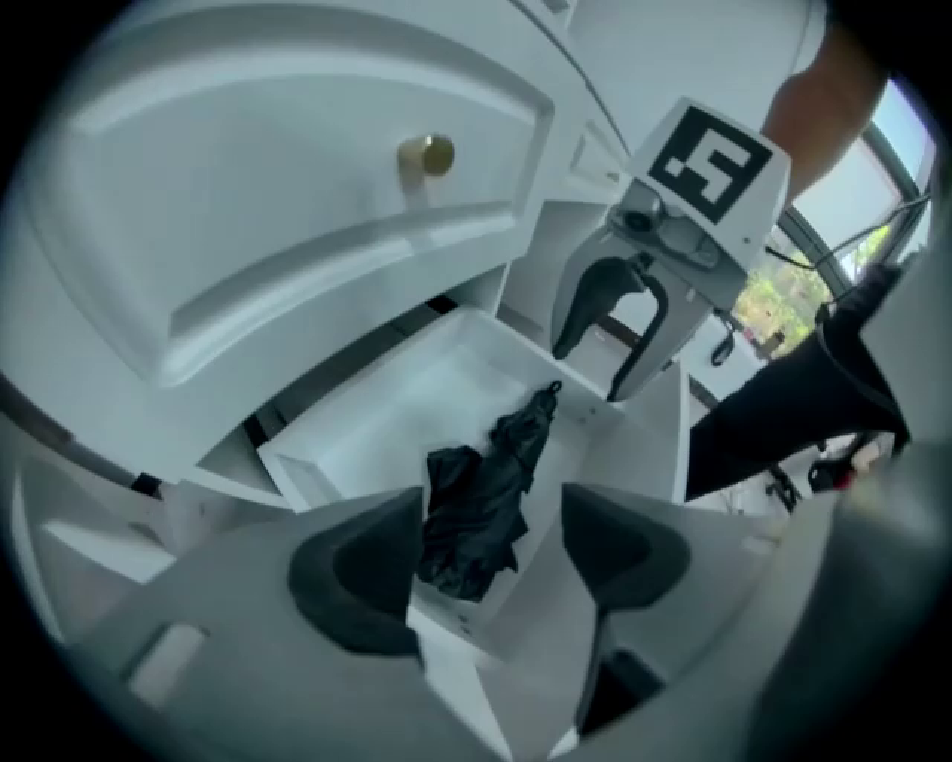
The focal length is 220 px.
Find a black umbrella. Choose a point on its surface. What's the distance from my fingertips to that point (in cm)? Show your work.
Where the fingertips would meet: pixel (499, 483), depth ≈ 11.0 cm
Black umbrella: pixel (473, 524), depth ≈ 21.4 cm
Forward = object depth - fingertip depth = 21.4 - 11.0 = 10.4 cm
Right of the fingertips ≈ -1.9 cm
Down from the fingertips ≈ 9.9 cm
Straight-line distance = √(forward² + right² + down²) = √(10.4² + (-1.9)² + 9.9²) = 14.5 cm
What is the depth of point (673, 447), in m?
0.17
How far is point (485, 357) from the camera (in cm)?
39.3
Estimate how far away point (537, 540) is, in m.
0.26
